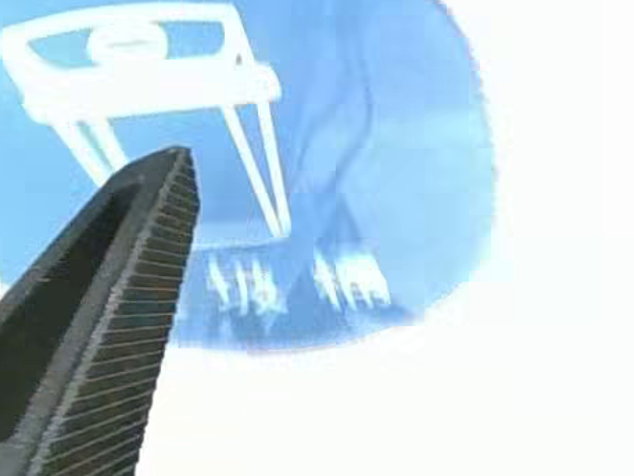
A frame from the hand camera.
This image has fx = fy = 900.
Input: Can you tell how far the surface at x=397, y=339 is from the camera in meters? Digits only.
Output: 0.212
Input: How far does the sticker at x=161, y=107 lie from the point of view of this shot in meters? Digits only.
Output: 0.151
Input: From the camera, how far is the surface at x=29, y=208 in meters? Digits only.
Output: 0.175
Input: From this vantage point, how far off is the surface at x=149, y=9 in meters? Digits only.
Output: 0.135
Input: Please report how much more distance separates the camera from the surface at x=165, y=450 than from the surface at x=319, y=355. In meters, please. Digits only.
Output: 0.039
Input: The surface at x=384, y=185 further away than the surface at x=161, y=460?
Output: no
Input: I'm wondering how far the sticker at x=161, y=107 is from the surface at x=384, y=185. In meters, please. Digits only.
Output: 0.043
